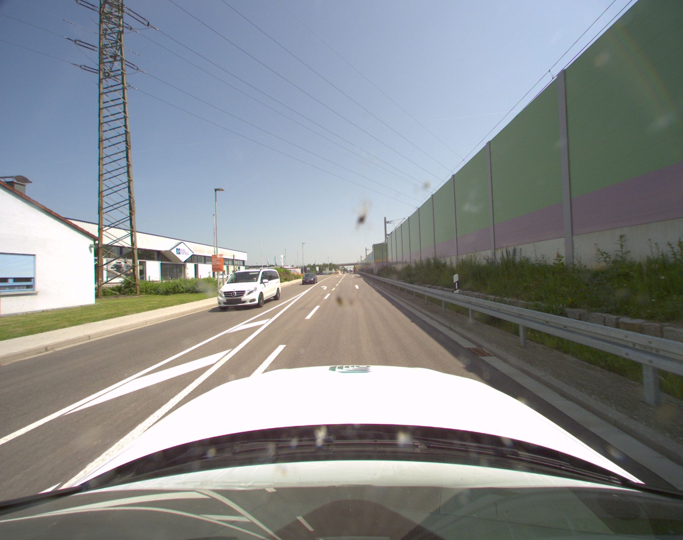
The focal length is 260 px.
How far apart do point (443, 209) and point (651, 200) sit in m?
11.5

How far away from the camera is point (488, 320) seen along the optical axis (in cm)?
706

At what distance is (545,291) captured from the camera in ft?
21.4

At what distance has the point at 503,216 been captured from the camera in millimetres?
10060

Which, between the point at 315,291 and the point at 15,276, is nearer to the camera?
the point at 15,276

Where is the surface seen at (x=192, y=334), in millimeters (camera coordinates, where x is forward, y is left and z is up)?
(6925, 4171, -1772)

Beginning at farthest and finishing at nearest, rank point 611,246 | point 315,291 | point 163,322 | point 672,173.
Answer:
point 315,291, point 163,322, point 611,246, point 672,173

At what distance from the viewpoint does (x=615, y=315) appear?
453cm

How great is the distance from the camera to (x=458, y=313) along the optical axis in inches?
330

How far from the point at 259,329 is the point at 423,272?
1315cm

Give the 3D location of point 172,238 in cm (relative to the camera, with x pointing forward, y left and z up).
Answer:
(3980, 2711, 460)

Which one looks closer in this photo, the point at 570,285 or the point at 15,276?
the point at 570,285

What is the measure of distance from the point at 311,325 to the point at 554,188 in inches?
321

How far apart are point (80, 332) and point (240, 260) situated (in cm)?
6071

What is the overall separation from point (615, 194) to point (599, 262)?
5.16 feet

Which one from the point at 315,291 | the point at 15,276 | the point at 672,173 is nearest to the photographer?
the point at 672,173

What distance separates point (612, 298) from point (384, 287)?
17042mm

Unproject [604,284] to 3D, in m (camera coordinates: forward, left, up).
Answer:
(5.15, -5.21, -0.32)

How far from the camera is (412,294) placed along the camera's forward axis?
51.1ft

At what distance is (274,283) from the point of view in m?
14.5

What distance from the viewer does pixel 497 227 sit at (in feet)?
34.4

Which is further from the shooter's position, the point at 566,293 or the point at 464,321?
the point at 464,321

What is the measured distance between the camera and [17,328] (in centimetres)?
826
